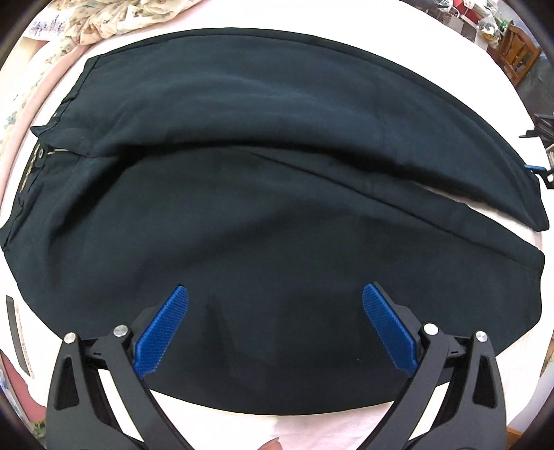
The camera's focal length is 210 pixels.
<question>Point to the black pants, then give the depth in inches.</question>
<answer>column 262, row 215, 5.6 in</answer>
